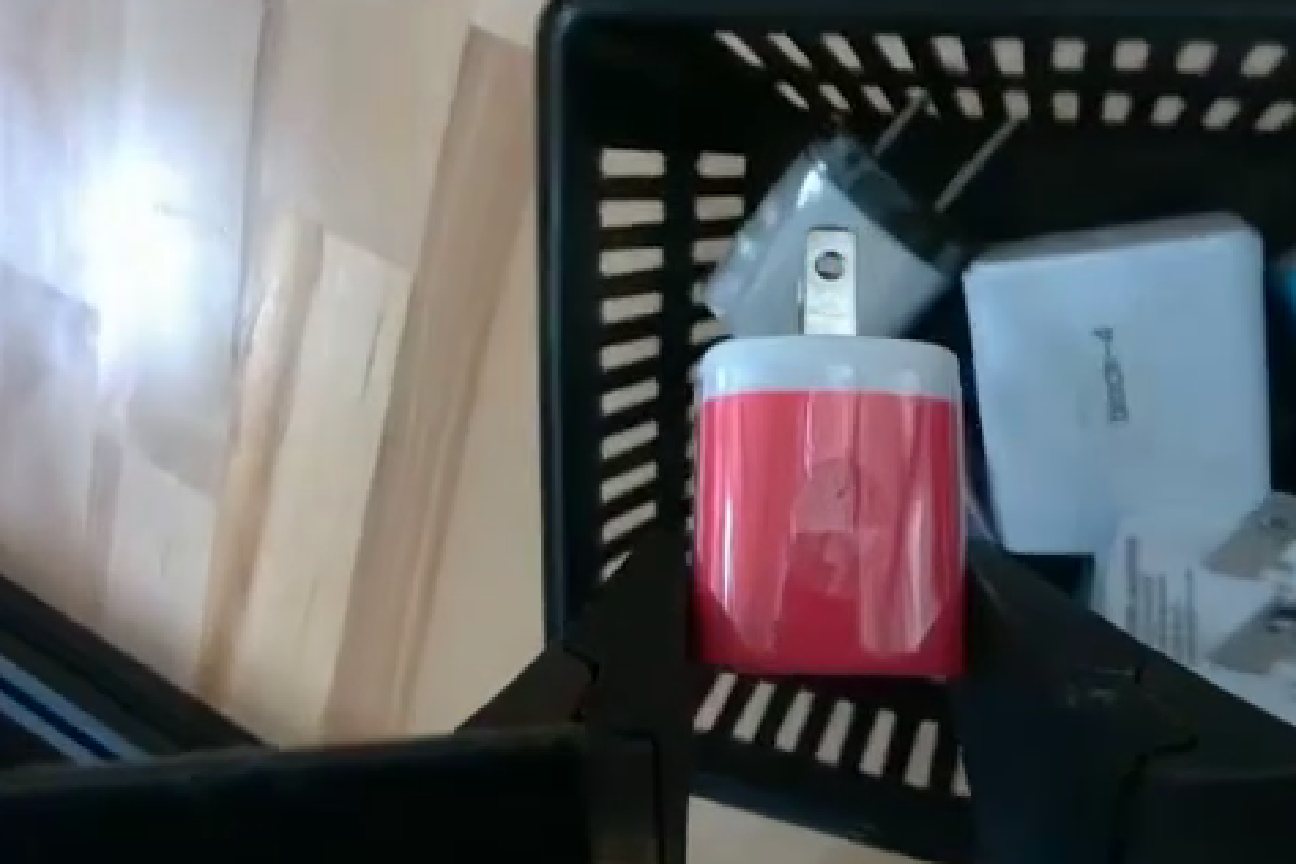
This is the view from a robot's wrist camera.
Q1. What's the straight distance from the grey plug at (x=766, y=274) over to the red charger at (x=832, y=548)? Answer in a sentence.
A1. In the real scene, the grey plug and the red charger at (x=832, y=548) are separated by 2.1 in, point to point.

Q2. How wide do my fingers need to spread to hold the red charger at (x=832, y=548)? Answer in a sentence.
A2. The estimated width of the red charger at (x=832, y=548) is 1.1 in.

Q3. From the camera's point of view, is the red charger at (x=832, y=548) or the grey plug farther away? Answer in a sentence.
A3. From the camera's viewpoint, the farther of the grey plug and the red charger at (x=832, y=548) is the grey plug.

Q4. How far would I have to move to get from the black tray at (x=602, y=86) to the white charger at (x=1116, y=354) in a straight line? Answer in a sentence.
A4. The straight-line distance between the black tray and the white charger at (x=1116, y=354) is 2.8 in.

